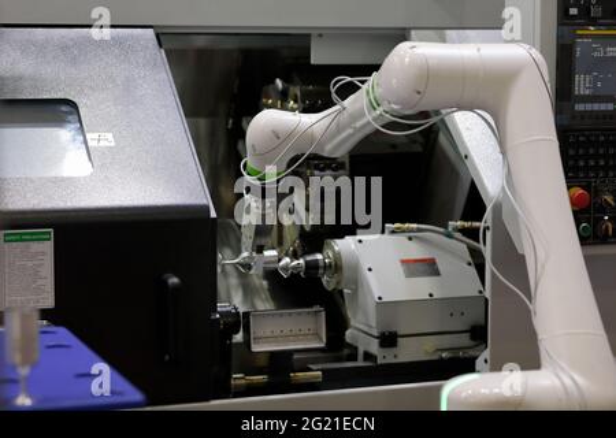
Q: Need the metal workpiece near column 304, row 266's length. Give it in m.
A: Approximately 0.15 m
Q: Need the black handle's length. Give it in m.
A: Approximately 0.22 m
Q: Not the length, the width: how wide is the white gearbox housing? Give it in m.
A: Approximately 0.49 m
